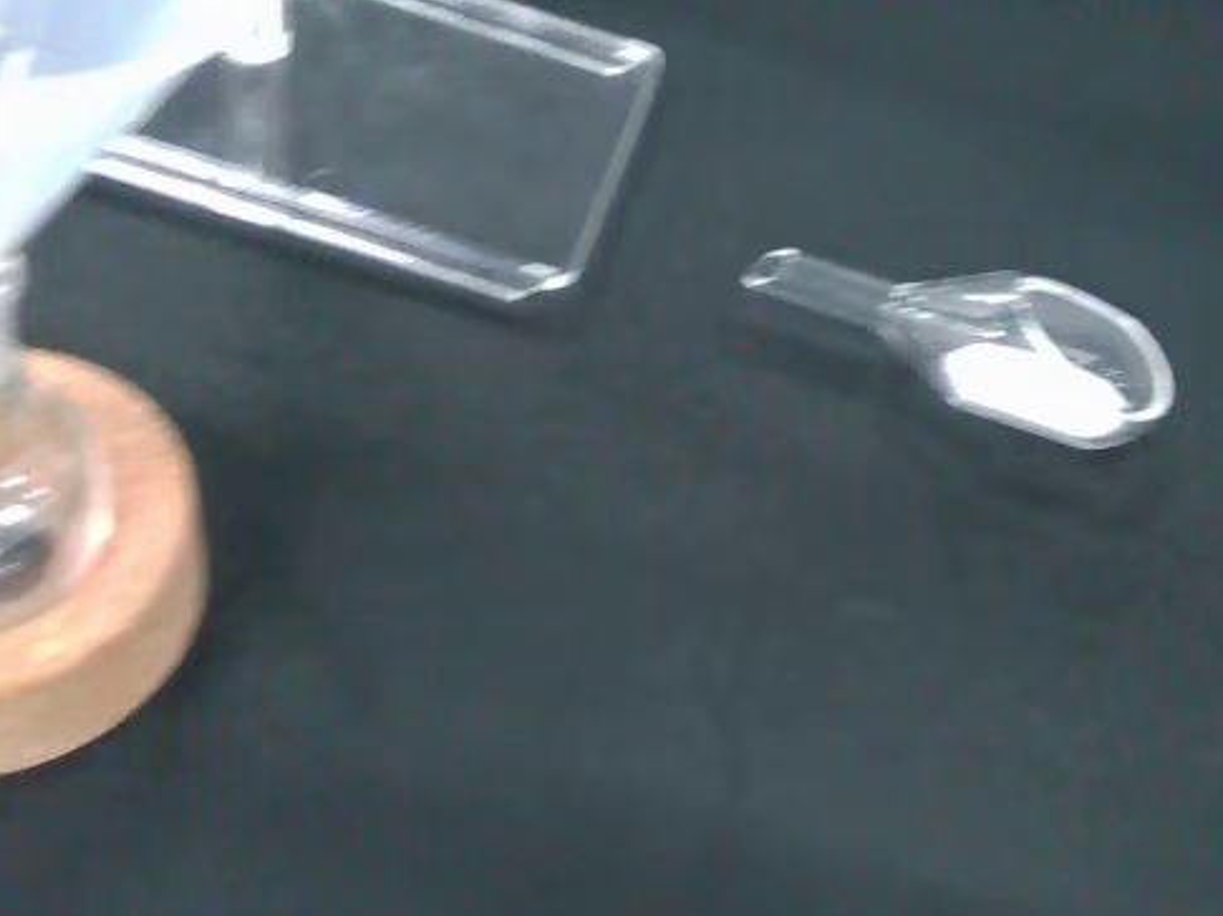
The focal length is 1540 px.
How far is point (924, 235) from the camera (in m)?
0.414
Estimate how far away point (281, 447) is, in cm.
34.2
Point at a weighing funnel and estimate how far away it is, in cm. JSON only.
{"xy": [994, 352], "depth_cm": 39.1}
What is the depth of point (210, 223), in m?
0.375
